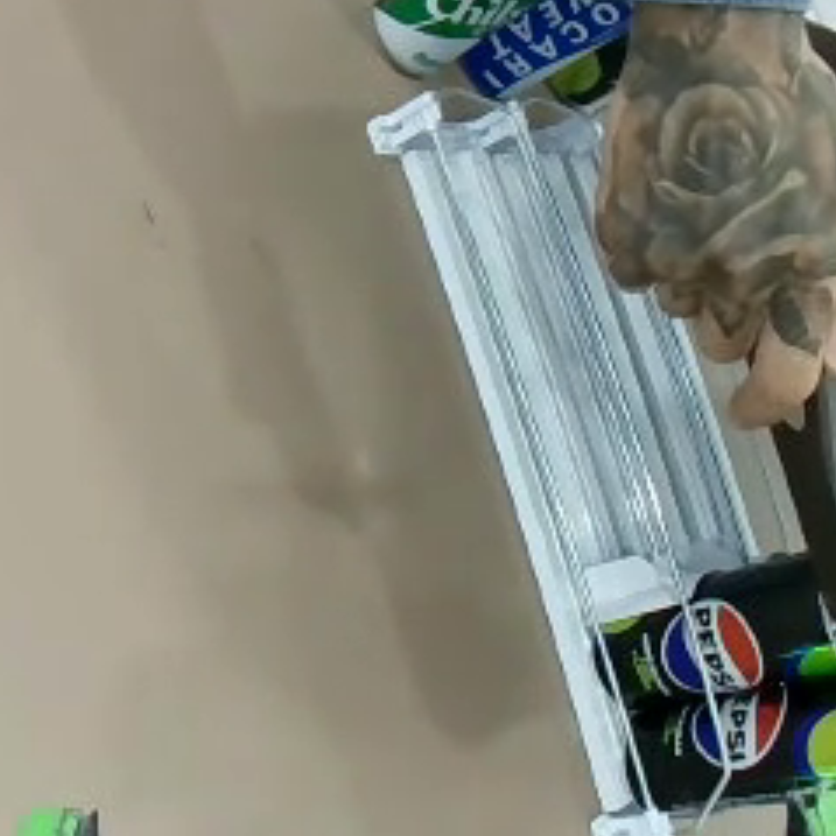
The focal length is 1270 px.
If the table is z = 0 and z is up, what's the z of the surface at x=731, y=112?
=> 21.8 centimetres.
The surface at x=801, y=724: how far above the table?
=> 11.3 centimetres.
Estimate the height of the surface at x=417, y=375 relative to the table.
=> 0.0 centimetres.
